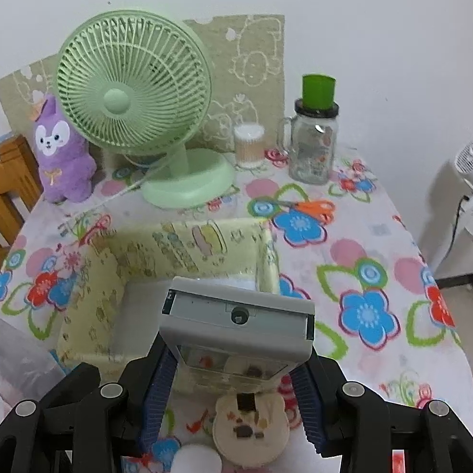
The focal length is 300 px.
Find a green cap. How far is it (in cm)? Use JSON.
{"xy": [318, 92], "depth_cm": 37.3}
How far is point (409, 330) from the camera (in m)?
0.30
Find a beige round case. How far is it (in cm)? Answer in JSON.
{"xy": [251, 430], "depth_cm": 24.7}
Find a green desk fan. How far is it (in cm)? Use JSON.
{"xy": [138, 122], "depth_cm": 32.0}
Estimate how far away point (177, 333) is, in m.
0.08
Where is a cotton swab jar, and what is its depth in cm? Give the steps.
Pixel: (249, 146)
Endpoints: (234, 146), (264, 144)
Span in pixels = sqrt((264 - 234)^2 + (146 - 144)^2) = 30 px
Actual span: about 5.4 cm
Depth = focal length * actual span / span in pixels = 300 * 5.4 / 30 = 54.0 cm
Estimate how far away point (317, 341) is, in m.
0.31
